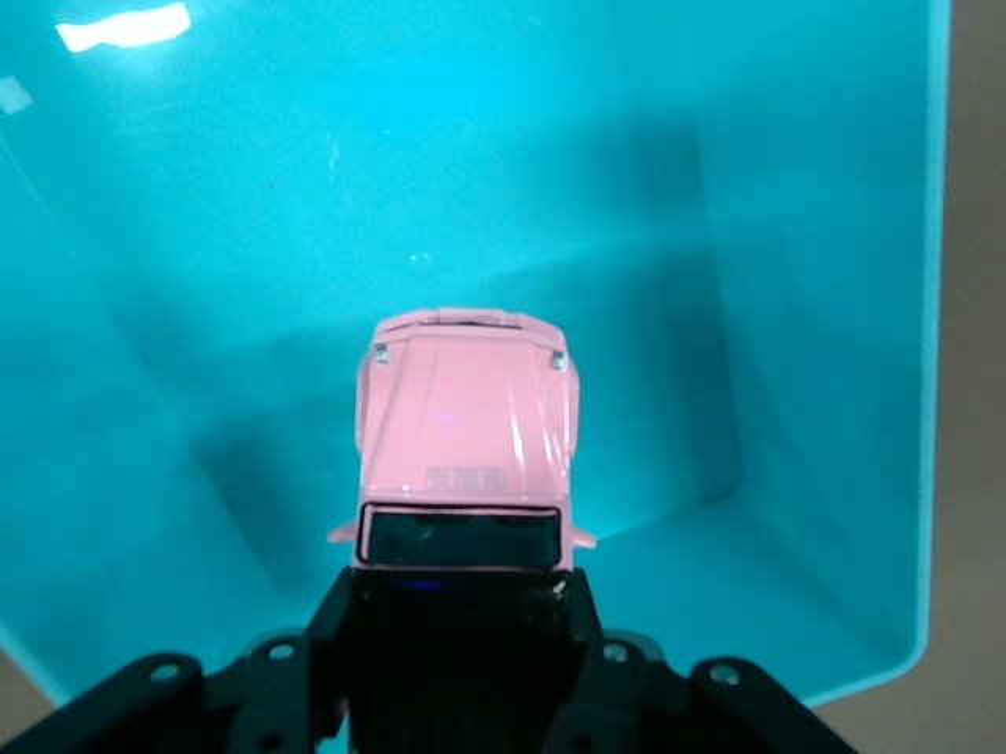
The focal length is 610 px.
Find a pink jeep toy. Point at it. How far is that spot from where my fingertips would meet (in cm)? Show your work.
Where the fingertips would meet: pixel (466, 600), depth ≈ 16.4 cm
Pink jeep toy: pixel (466, 391), depth ≈ 13.8 cm
Ahead = object depth - fingertip depth = 13.8 - 16.4 = -2.6 cm
Right of the fingertips ≈ 0.2 cm
Down from the fingertips ≈ -5.7 cm
Straight-line distance = √(ahead² + right² + down²) = √((-2.6)² + 0.2² + (-5.7)²) = 6.3 cm
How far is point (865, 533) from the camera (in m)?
0.207
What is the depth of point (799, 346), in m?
0.211
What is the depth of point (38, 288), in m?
0.188
